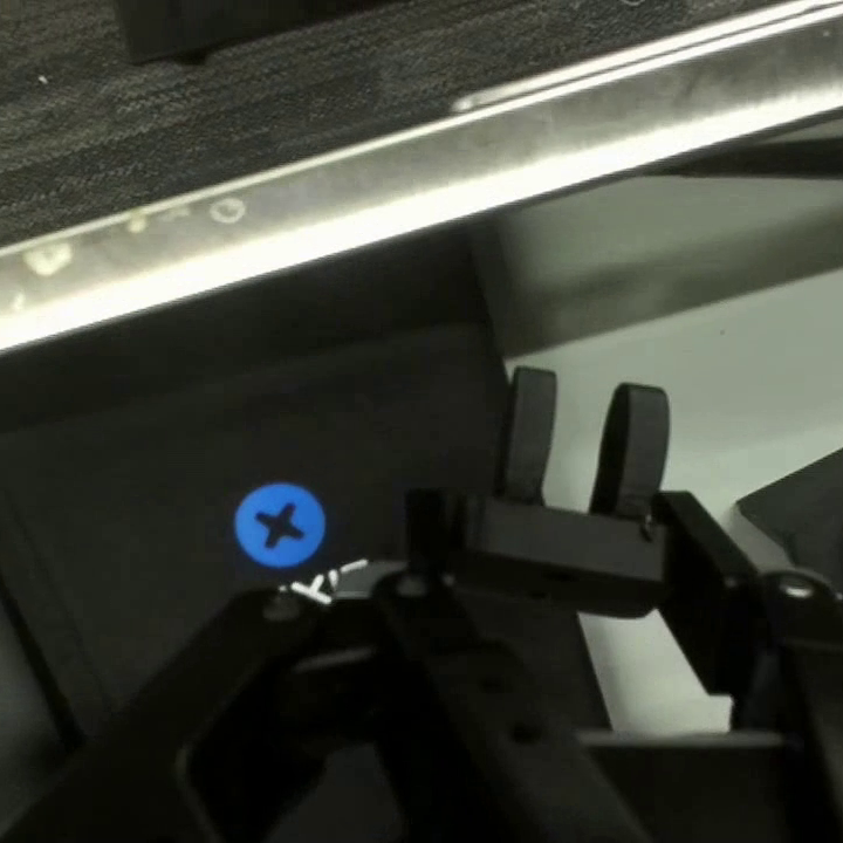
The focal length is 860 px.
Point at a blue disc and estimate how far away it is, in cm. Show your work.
Position in the image: (253, 526)
Endpoints: (234, 525), (326, 525)
Apparent size = 326 − 234 = 92 px
True size ≈ 2.1 cm
Depth = focal length × true size / apparent size = 860 × 2.1 / 92 = 19.6 cm
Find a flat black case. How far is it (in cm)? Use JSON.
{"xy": [158, 491], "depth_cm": 19.5}
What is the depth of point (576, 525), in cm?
14.8
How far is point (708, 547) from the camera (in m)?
0.143
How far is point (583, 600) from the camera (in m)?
0.150
